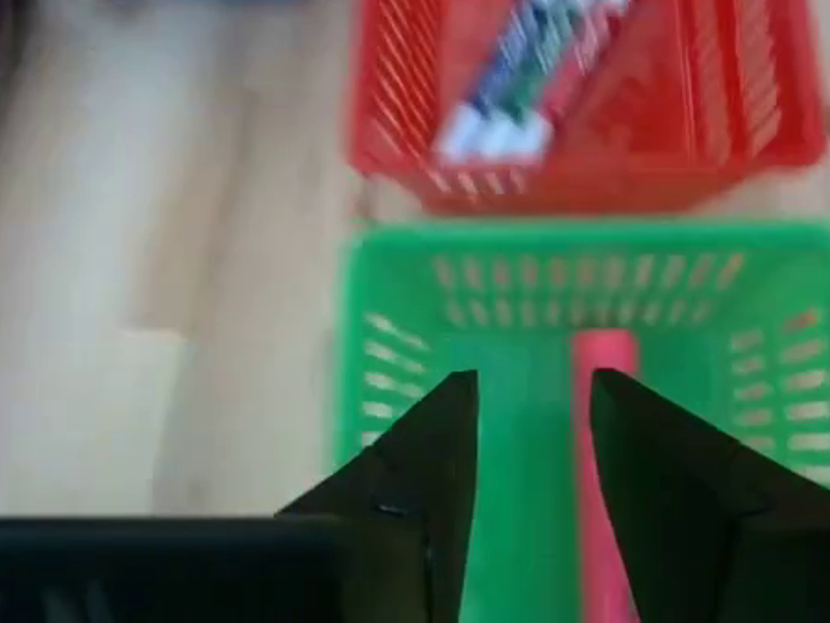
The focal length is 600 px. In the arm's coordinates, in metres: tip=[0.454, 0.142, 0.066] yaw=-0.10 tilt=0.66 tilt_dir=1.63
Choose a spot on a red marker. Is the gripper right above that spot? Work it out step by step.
Red marker: at (605, 352)
Spot straight below the gripper: (550, 432)
Offset right in the picture ≈ 0.017 m
Offset up in the picture ≈ 0.022 m
Picture right, in the arm's axes = (cos(yaw), sin(yaw)) = (cos(-0.10), sin(-0.10)) = (0.995, -0.100)
Picture up, in the arm's axes = (-sin(yaw), cos(yaw)) = (0.100, 0.995)
Move = offset right · picture right + offset up · picture up = 0.017 · (0.995, -0.100) + 0.022 · (0.100, 0.995) = (0.019, 0.020) m
New position = tip + move = (0.454, 0.142) + (0.019, 0.020) = (0.473, 0.162) m
Distance to move = √(0.019² + 0.020²) = 0.028 m
Lined up (within 0.02 m)? 0.028 ≥ 0.02, so no
